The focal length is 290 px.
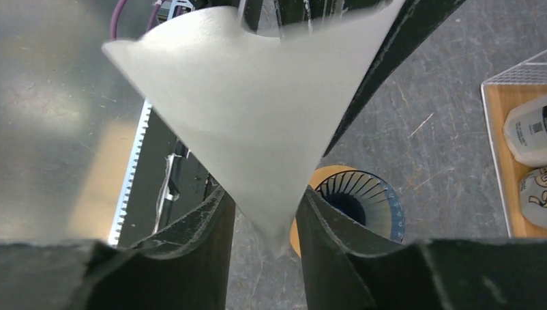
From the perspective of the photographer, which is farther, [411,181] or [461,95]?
[461,95]

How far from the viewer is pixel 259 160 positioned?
106 mm

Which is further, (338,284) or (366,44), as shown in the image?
(366,44)

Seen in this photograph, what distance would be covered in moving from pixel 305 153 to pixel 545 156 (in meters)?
0.536

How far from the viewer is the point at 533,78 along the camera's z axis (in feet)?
1.753

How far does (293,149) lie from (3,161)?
1.769 ft

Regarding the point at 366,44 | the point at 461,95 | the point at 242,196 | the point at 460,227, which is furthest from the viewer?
the point at 461,95

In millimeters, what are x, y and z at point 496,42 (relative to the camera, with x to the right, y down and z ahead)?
(428, -215, 562)

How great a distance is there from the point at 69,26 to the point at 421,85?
625 millimetres

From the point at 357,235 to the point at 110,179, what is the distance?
0.462m

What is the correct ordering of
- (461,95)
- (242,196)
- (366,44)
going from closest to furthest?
(366,44)
(242,196)
(461,95)

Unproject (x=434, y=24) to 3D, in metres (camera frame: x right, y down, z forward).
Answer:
(0.048, -0.039, 0.087)

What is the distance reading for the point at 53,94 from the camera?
466 mm

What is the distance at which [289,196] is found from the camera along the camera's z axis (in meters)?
0.115

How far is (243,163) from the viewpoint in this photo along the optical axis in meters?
0.106

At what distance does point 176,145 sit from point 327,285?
0.433 meters

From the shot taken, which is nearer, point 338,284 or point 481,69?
point 338,284

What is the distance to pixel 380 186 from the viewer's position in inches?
12.00

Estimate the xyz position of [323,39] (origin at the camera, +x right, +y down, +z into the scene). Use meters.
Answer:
(0.015, -0.035, 0.087)

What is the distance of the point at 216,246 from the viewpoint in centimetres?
9.2

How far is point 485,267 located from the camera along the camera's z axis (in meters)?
0.032

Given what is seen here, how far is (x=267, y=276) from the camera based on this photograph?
44.9 centimetres

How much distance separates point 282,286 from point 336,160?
216 mm
